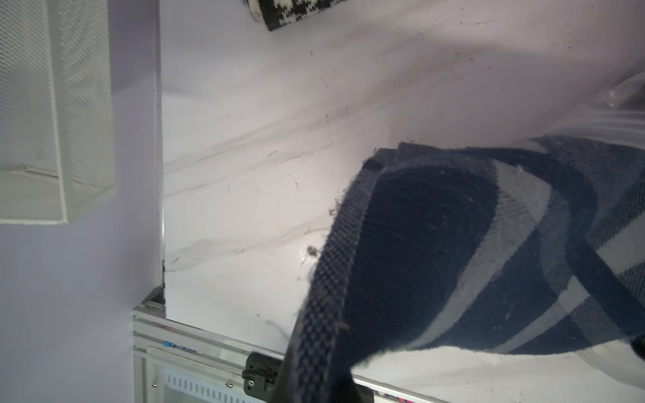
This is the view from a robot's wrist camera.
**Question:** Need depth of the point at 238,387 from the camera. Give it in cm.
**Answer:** 37.3cm.

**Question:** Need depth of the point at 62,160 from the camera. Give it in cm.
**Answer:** 12.5cm.

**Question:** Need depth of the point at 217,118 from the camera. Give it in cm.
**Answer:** 30.4cm.

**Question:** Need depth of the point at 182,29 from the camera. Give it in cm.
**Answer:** 29.2cm.

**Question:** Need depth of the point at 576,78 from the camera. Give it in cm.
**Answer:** 22.6cm.

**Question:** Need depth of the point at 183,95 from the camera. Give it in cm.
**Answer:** 30.8cm.

